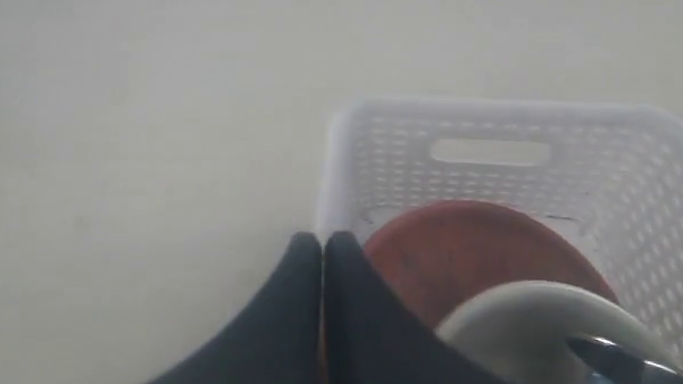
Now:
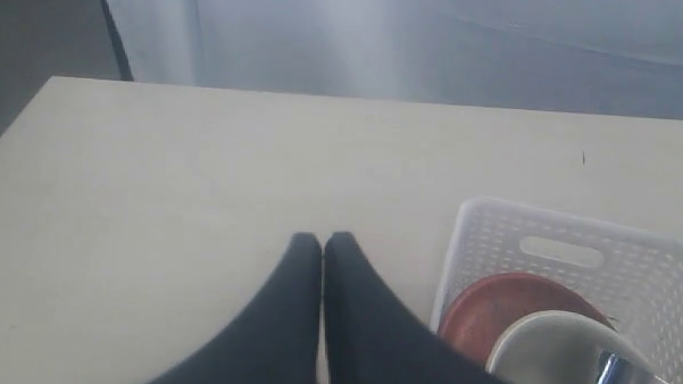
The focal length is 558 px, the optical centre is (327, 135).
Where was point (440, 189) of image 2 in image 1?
[326, 71]
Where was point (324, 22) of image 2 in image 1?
out of view
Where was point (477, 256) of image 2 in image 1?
[375, 176]
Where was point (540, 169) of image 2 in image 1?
[456, 17]
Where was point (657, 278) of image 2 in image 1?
[629, 166]
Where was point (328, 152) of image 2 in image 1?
[167, 46]
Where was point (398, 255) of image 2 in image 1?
[275, 181]
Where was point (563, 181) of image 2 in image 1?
[486, 28]
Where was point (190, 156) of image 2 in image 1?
out of view
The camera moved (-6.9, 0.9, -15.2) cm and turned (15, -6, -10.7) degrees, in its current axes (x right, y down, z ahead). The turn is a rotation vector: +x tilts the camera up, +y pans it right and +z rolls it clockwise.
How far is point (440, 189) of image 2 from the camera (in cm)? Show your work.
Same point in image 1: (326, 71)
Lens distortion: small
Corrected for the turn = (326, 71) rotated by (-15, 6, 10.7) degrees = (383, 224)
Disparity in x = 383 - 440 = -57 px
Pixels from centre = 383 - 327 = 56 px
Depth = (focal length * move right - pixels from centre * move ahead) / disparity = (558 * (-6.9) - 56 * (-15.2)) / (-57) = (-3850.2 - (-851.2)) / (-57) = -2999 / (-57) = 52.6 cm
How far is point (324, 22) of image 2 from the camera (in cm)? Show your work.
Same point in image 1: out of view, so can't triangulate
Depth ≈ 83.6 cm
